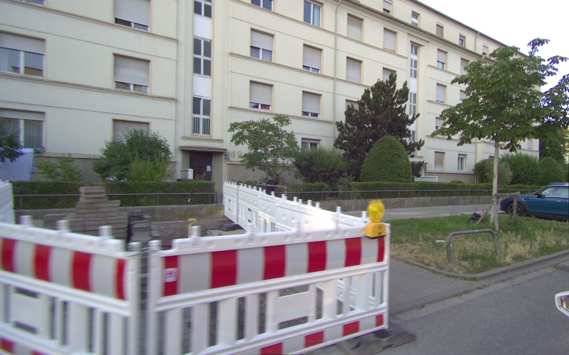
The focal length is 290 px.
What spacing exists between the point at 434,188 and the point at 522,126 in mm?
8359

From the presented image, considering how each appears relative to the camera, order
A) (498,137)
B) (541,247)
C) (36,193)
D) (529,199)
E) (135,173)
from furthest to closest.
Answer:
(529,199) → (135,173) → (498,137) → (36,193) → (541,247)

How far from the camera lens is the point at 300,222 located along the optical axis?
4.01 metres

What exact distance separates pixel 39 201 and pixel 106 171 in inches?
163

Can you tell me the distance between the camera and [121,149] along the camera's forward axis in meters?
11.4

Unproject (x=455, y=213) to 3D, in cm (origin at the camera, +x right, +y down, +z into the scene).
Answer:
(693, 135, 1195)

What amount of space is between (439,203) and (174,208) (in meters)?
13.3

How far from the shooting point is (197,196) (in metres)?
9.88

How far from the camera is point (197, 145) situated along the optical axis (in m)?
15.8

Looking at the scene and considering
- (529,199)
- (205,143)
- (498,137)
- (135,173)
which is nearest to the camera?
(498,137)

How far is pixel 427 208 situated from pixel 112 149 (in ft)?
46.1

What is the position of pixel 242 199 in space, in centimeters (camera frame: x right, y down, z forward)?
(-107, 48, 715)

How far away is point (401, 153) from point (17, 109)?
59.7 feet

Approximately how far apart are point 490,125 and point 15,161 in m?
17.7

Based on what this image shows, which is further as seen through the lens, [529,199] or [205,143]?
[205,143]

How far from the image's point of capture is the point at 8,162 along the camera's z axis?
1203 centimetres

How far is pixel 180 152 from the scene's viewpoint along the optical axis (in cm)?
1565

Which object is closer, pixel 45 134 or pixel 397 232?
pixel 397 232

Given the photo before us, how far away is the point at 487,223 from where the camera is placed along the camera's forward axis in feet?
28.1

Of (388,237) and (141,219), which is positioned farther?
(388,237)

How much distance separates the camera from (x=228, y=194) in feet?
29.3

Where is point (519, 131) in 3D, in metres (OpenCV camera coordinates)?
(6.08, -1.21, 7.62)

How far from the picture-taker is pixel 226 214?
9381mm
